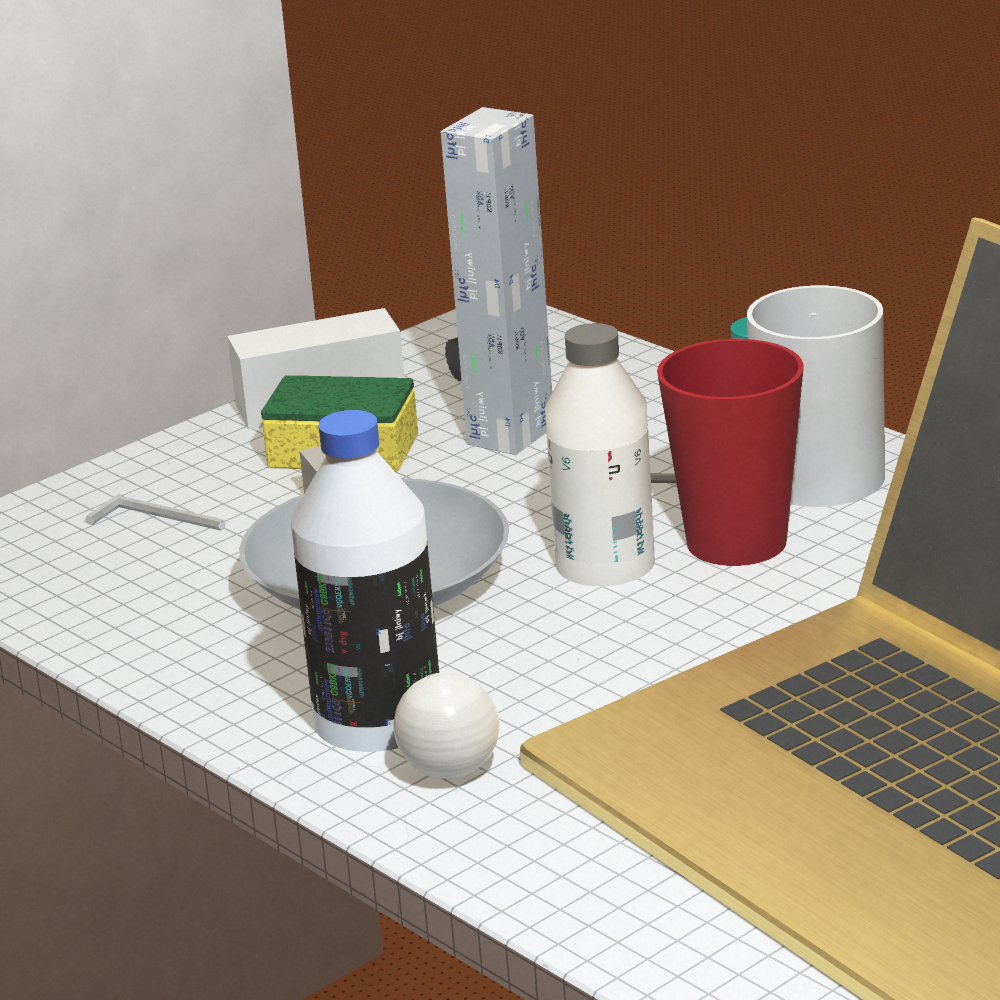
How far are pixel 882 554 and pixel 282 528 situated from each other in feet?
1.17

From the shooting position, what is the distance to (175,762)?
5.093 ft

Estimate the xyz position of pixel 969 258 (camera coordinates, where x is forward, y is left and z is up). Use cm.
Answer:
(157.1, -25.3, 13.0)

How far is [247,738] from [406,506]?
0.16 m

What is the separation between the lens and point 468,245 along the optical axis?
178.3 centimetres

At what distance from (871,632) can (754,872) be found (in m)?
0.24

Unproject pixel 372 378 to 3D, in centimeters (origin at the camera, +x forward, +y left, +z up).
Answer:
(185.7, 8.1, 7.7)

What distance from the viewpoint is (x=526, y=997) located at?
4.498 ft

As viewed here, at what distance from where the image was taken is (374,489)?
58.20 inches

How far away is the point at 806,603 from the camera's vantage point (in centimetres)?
163.7

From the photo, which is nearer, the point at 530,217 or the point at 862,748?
the point at 862,748

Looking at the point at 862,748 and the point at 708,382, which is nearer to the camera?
the point at 862,748

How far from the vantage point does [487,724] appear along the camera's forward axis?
4.844 feet

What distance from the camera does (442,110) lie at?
180.17 inches

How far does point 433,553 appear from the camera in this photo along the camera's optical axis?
171.3 centimetres

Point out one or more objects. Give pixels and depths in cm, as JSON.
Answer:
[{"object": "box", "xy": [498, 277], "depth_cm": 178.1}, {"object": "mug", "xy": [831, 388], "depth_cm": 170.7}]

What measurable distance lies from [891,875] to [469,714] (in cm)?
23.3

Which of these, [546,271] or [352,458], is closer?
[352,458]
